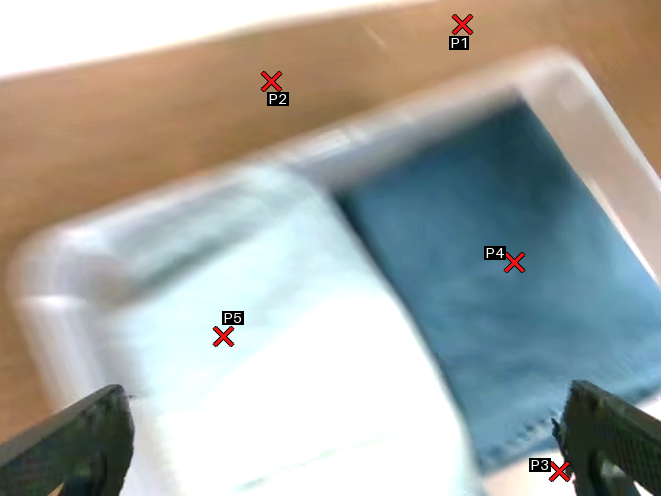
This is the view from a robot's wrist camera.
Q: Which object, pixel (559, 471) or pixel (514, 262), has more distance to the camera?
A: pixel (559, 471)
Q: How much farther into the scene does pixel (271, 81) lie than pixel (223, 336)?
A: 21.2 cm
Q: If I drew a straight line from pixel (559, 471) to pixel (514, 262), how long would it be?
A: 21.6 cm
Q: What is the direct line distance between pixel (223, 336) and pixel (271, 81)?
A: 30.1 cm
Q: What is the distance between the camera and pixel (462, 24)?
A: 51.1 cm
